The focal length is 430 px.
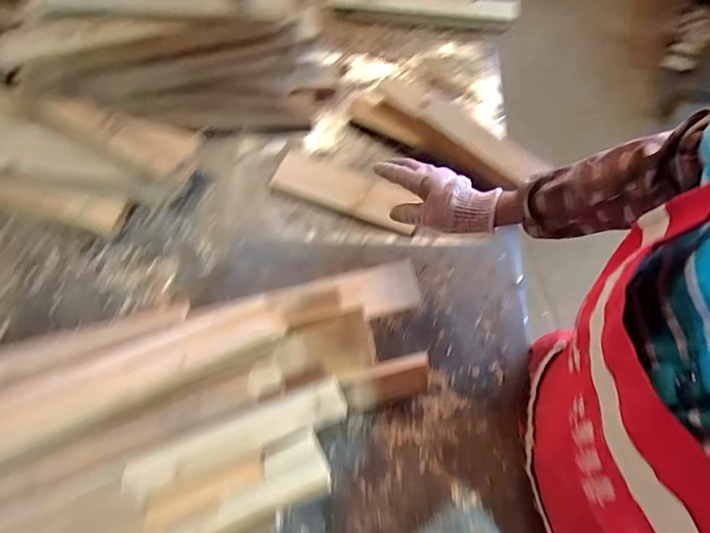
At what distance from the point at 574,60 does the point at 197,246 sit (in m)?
1.545

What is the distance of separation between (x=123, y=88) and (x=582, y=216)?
32.54 inches

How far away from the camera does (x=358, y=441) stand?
0.632 m

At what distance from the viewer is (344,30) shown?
3.113 ft

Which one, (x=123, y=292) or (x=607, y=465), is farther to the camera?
(x=123, y=292)

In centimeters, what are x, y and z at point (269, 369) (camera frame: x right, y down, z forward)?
(-10.6, 12.8, 53.6)

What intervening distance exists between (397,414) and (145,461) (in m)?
0.335

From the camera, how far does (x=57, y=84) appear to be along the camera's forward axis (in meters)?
0.794

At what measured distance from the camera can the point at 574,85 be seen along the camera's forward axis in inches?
64.67

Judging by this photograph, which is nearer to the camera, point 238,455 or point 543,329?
point 238,455

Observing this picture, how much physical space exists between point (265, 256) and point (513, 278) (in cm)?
41.6

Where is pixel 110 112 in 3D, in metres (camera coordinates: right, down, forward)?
(-0.433, -0.272, 0.767)

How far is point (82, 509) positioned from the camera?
0.482m

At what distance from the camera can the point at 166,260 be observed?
754 millimetres

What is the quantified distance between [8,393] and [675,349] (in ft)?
2.268

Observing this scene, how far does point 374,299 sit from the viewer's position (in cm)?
62.0

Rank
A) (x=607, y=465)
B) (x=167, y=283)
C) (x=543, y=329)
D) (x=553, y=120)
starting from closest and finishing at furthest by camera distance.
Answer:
(x=607, y=465)
(x=167, y=283)
(x=543, y=329)
(x=553, y=120)

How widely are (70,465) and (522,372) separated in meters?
0.600

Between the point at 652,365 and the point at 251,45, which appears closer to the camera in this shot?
the point at 652,365

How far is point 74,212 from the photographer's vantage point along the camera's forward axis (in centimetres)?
76.6

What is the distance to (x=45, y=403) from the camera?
52.6cm

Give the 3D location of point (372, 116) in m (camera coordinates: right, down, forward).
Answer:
(0.035, -0.297, 0.857)

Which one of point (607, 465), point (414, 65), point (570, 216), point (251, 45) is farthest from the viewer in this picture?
point (414, 65)
